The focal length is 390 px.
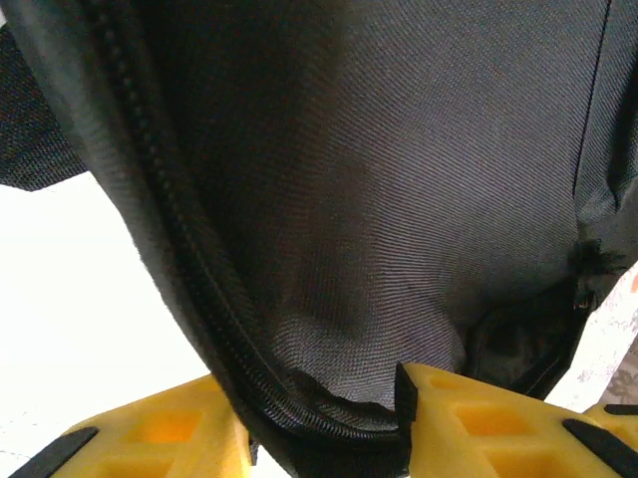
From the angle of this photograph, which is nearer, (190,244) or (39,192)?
(190,244)

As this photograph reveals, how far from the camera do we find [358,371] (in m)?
0.124

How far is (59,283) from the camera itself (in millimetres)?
153

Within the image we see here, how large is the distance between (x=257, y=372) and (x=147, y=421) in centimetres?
2.1

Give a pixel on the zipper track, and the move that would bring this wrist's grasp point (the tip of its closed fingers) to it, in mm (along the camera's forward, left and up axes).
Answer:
(185, 233), offset (-32, 24, 35)

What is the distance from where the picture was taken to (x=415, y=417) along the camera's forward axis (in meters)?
0.078

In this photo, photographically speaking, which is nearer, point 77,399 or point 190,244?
point 190,244

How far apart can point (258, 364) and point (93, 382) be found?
5.62 inches

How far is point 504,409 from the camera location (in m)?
0.070

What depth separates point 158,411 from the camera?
0.232 feet

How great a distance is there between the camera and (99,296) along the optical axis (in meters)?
0.163

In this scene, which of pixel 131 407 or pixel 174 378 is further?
pixel 174 378

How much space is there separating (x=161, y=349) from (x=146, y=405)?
12.6cm

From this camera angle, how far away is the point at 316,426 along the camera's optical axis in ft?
0.267

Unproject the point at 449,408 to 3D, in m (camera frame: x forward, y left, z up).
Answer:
(0.069, -0.023, -0.030)

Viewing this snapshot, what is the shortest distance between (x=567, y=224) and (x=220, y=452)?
0.545 ft

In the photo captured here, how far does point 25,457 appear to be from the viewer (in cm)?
16.8

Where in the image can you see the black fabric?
(379, 199)

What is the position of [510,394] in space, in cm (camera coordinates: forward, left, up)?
(7.3, -3.6, -2.9)
